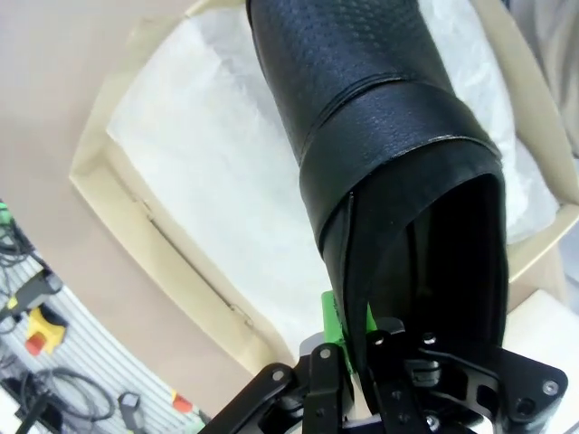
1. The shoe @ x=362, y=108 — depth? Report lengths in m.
0.090 m.
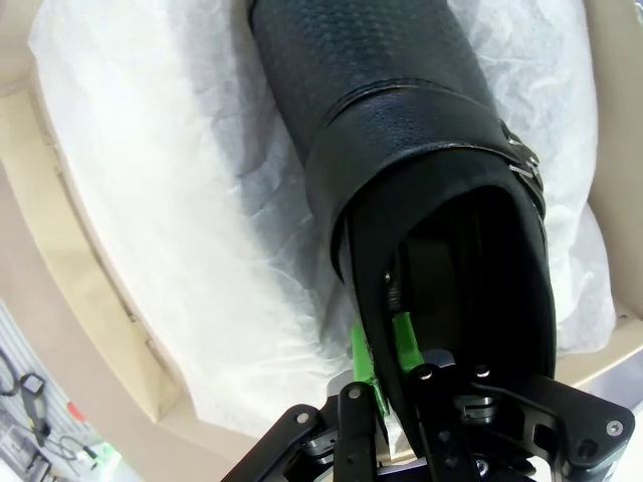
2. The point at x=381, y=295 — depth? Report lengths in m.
0.096 m.
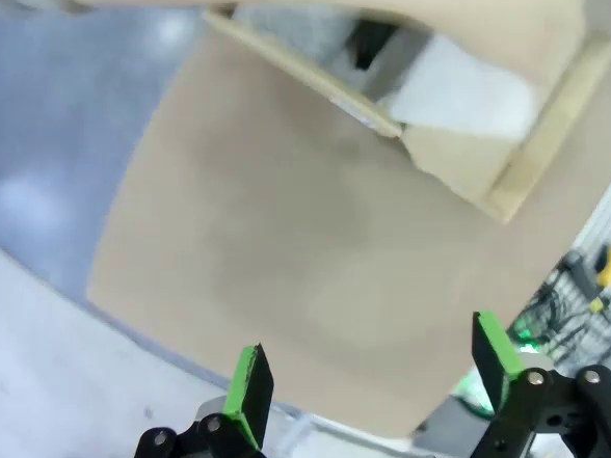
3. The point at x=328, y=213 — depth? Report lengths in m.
0.469 m.
